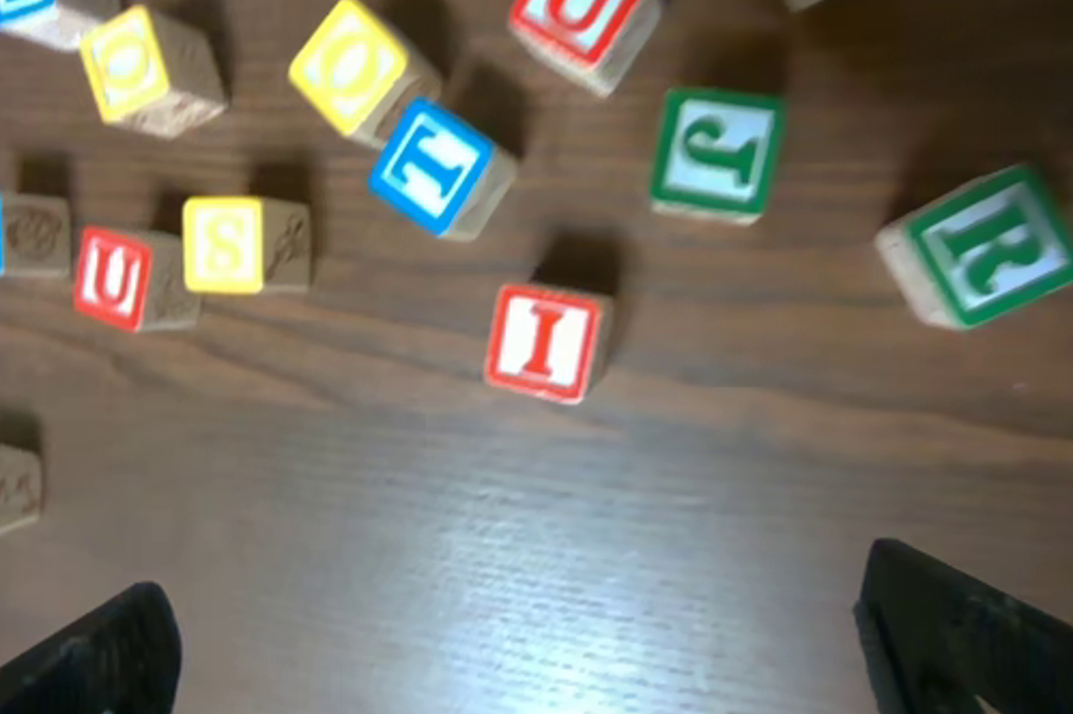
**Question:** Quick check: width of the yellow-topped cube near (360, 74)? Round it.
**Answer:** 3 cm

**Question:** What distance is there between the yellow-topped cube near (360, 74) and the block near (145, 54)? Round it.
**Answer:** 8 cm

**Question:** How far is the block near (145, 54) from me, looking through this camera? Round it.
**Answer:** 23 cm

